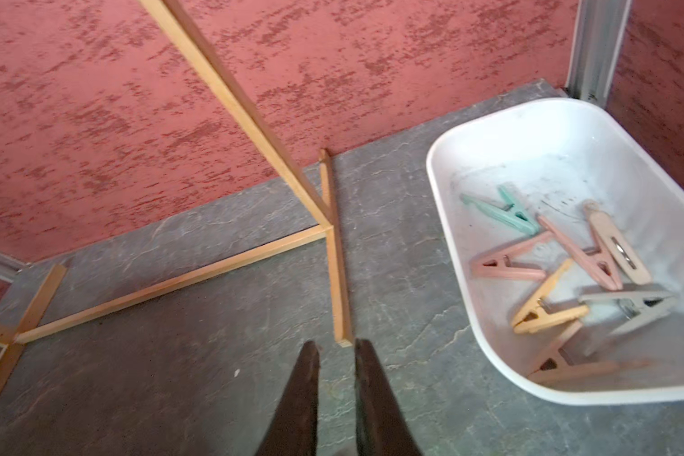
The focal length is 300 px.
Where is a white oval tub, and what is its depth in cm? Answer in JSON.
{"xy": [561, 141], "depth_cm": 32.5}
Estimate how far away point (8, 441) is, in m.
0.427
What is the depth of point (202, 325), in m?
0.411
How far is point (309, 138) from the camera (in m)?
0.477
